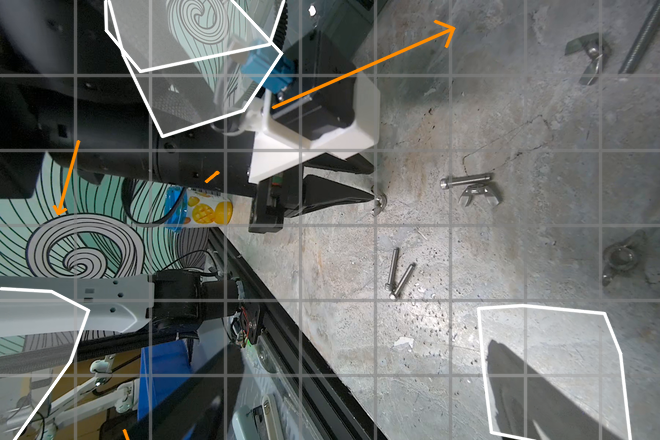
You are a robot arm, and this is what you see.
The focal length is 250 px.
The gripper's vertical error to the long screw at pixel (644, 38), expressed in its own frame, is 4.3 in up.
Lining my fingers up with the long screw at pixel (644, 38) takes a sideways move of 5.7 in to the right.
